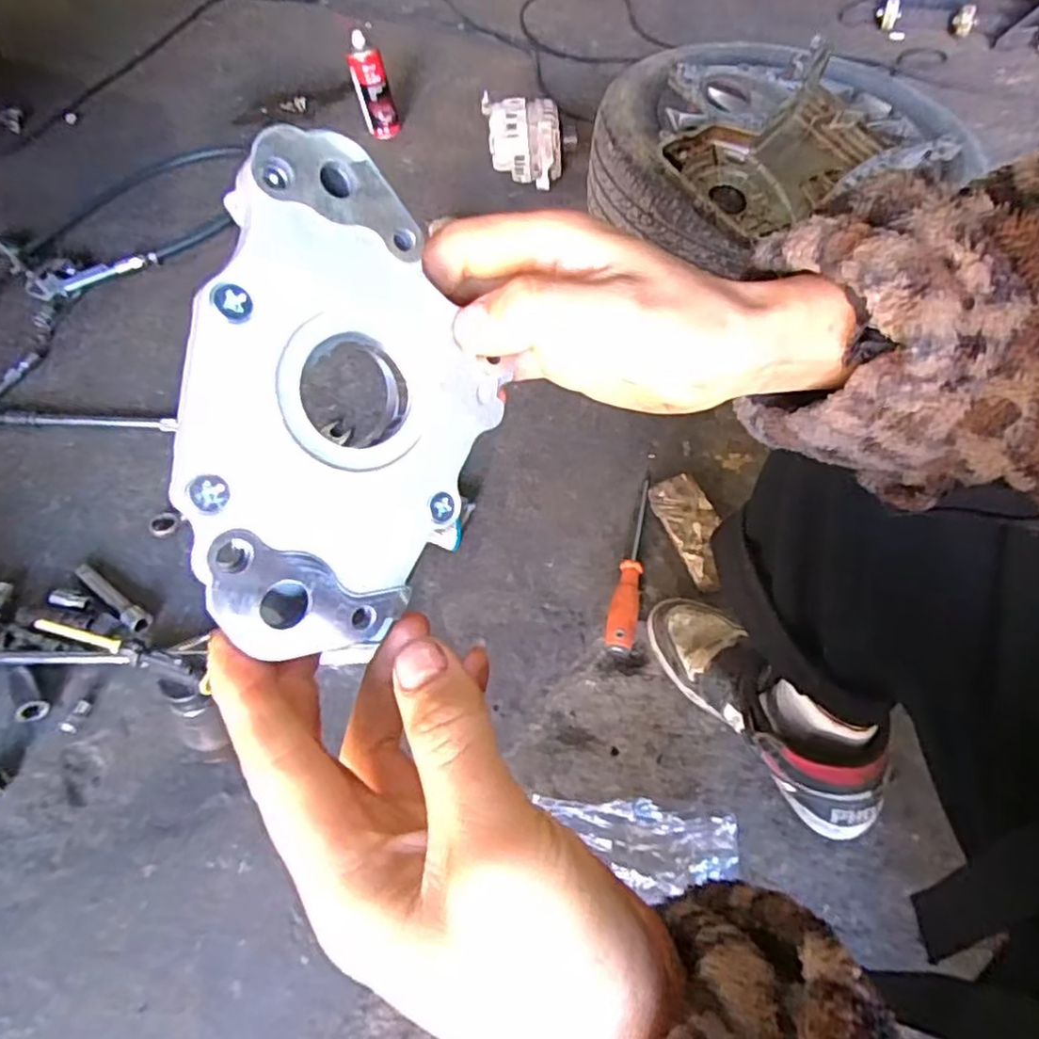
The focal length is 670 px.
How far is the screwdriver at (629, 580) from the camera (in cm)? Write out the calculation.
Edge pixels: (644, 481), (618, 658)
Actual span across the view ≈ 22.0 cm
Span in pixels = √((644 − 618)² + (658 − 481)²) = 179 px
Distance from the camera = focal length × actual span / span in pixels = 670 × 22.0 / 179 = 82.3 cm
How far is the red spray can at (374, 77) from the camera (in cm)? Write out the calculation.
Edge pixels: (355, 28), (388, 139)
Actual span across the view ≈ 24.0 cm
Span in pixels = √((388 − 355)² + (139 − 28)²) = 116 px
Distance from the camera = focal length × actual span / span in pixels = 670 × 24.0 / 116 = 138.6 cm
